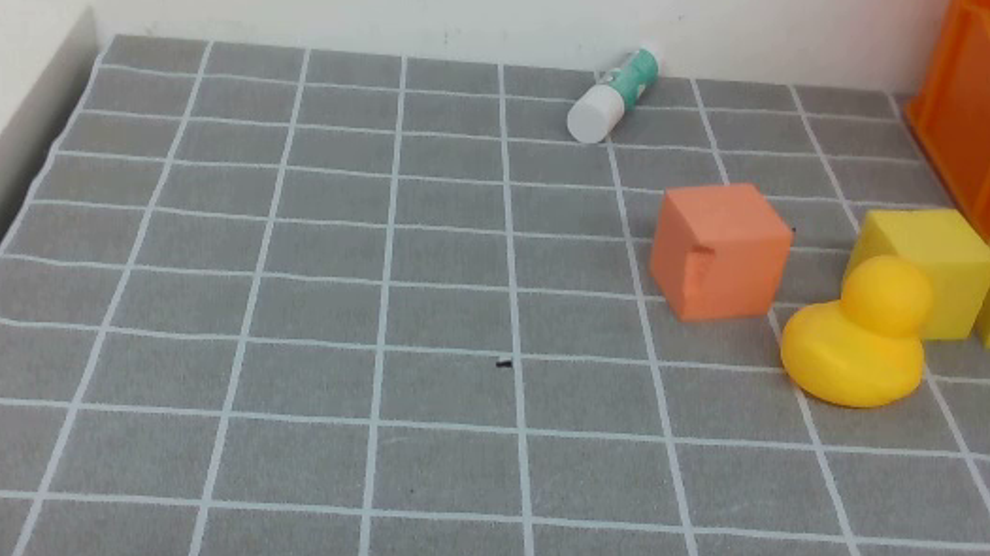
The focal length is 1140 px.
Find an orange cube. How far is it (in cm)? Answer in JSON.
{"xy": [726, 249], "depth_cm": 45.5}
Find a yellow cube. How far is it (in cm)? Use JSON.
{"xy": [941, 264], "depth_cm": 43.9}
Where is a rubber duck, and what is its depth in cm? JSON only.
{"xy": [851, 340], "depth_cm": 42.4}
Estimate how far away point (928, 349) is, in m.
0.460
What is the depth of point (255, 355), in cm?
43.5
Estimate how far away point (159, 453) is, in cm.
39.2
